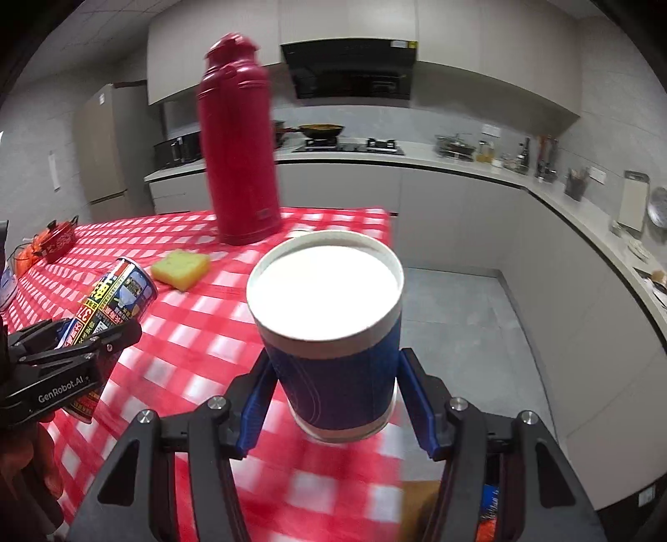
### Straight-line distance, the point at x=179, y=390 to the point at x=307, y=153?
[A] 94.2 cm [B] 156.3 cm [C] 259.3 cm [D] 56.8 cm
B

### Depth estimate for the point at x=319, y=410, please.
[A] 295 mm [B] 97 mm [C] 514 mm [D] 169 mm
B

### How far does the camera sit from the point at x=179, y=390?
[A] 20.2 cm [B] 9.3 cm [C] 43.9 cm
A

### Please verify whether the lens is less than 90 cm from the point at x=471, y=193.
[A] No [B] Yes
A

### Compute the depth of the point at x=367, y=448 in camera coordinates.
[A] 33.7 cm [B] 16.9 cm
B

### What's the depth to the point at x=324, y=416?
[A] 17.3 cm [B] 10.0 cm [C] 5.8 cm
B

